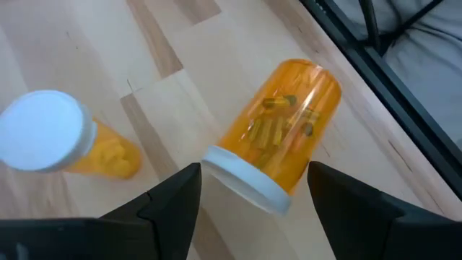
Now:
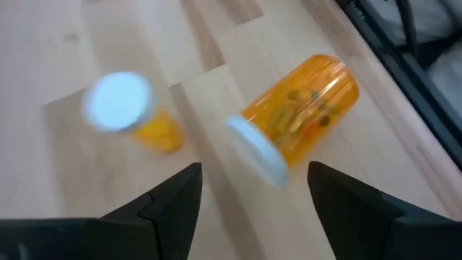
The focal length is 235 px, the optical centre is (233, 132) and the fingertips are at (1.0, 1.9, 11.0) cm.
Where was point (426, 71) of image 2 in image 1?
[384, 61]
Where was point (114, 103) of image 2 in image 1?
[35, 133]
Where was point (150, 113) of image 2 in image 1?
[92, 135]
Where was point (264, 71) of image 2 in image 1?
[229, 74]
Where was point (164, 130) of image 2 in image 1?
[118, 150]
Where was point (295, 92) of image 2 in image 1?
[270, 101]
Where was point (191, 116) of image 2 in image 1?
[149, 131]
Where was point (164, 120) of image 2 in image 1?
[115, 139]
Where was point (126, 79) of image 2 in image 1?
[51, 99]
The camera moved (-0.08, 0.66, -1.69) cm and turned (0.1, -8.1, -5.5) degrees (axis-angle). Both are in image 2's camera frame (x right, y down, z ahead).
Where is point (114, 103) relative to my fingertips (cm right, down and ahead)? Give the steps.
Same point in image 1: (35, 133)
Lens distortion: small
Corrected for the turn = (35, 133) rotated by (-0.1, 8.1, 5.5) degrees = (87, 118)
Shift in x = 87 - 114 = -27 px
Pixels from centre = 87 - 233 = -146 px
Depth = (focal length * move right - pixels from centre * move ahead) / shift = (235 * (-0.08) - (-146) * (-1.69)) / (-27) = (-18.8 - 246.74) / (-27) = -265.54 / (-27) = 9.8 cm
Right of the camera = (x - centre x) * depth / focal length = (114 - 233) * 9.8 / 235 = -5.0 cm
Down from the camera = (y - centre y) * depth / focal length = (103 - 132) * 9.8 / 235 = -1.2 cm
From the fingertips = (right, down, depth) - fingertips = (-5.0, -1.2, 9.8) - (1.0, 1.9, 11.0) = (-6.0, -3.1, -1.2) cm
Between the fingers? no
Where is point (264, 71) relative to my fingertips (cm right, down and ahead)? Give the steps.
Same point in image 1: (229, 74)
Lens distortion: small
Corrected for the turn = (229, 74) rotated by (-0.1, 8.1, 5.5) degrees = (268, 75)
Shift in x = 268 - 264 = 4 px, too small to triangulate
Estimated depth ~ 16.5 cm
Right of the camera = (x - centre x) * depth / focal length = (264 - 233) * 16.5 / 235 = 2.2 cm
Down from the camera = (y - centre y) * depth / focal length = (71 - 132) * 16.5 / 235 = -4.3 cm
From the fingertips = (right, down, depth) - fingertips = (2.2, -4.3, 16.5) - (1.0, 1.9, 11.0) = (1.2, -6.2, 5.5) cm
Between the fingers? no
